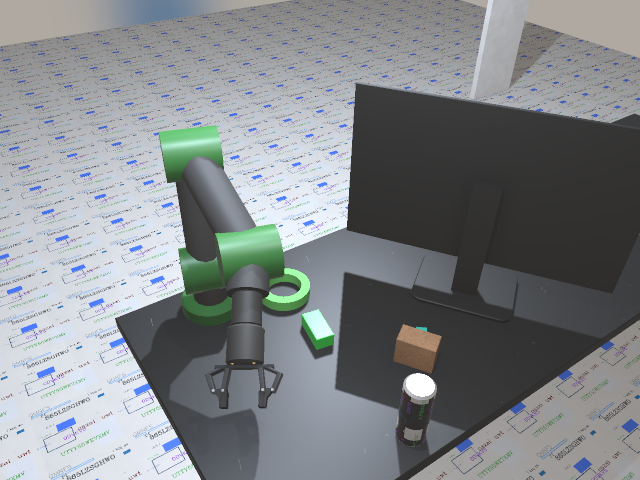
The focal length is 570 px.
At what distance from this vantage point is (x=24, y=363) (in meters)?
2.01

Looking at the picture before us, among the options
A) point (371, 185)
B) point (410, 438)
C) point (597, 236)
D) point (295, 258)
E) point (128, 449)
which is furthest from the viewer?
point (128, 449)

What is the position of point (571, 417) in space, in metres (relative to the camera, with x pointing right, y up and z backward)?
(0.829, -0.585, -1.879)

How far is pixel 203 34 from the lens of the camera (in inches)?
194.05

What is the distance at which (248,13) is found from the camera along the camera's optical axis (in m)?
5.46

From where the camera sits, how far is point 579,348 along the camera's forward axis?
1155 millimetres

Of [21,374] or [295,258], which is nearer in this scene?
[295,258]

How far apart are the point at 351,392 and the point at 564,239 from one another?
1.702ft

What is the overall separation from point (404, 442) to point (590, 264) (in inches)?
20.76

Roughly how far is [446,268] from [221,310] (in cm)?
53.0

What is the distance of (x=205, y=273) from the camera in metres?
1.12

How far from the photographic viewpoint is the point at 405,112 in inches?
43.38

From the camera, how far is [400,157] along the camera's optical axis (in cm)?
116.1

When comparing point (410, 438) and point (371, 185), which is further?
point (371, 185)

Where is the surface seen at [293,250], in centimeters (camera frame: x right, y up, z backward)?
(-6.5, -2.6, -139.0)

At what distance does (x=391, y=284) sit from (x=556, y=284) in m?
0.38

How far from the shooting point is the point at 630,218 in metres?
1.06
